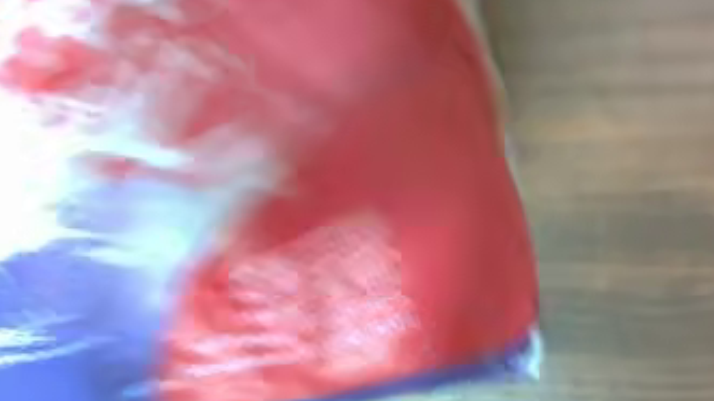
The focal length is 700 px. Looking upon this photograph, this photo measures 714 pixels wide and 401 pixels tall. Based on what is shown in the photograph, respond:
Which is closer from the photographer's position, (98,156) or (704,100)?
(98,156)

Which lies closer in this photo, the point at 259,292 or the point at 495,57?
the point at 259,292

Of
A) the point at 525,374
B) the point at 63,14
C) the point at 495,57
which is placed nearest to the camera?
the point at 63,14

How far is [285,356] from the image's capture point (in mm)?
109

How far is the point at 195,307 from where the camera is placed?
10.5 centimetres

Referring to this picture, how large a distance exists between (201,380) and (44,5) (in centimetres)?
6.1

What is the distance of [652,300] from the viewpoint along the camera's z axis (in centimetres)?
16.3

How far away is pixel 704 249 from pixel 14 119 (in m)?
0.14

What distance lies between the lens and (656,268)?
16.1 cm

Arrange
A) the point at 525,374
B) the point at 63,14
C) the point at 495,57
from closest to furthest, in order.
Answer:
the point at 63,14, the point at 495,57, the point at 525,374

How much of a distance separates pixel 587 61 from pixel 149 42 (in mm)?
88

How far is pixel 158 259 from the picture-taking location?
102 mm

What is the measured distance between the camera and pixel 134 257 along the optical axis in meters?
0.10

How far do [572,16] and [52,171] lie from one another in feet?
0.33

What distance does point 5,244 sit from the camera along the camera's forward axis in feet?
0.33

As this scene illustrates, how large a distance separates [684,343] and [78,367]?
13.0cm

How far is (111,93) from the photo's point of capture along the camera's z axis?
3.77 inches

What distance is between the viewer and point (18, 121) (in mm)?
95

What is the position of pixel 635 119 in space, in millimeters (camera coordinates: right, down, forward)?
(53, -15, 150)

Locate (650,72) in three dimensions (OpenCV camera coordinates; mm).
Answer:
(54, -24, 147)

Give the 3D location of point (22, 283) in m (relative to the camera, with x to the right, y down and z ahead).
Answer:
(-0.052, 0.013, 0.101)

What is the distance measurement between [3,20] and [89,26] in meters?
0.01

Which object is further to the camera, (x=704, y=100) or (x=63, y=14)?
(x=704, y=100)
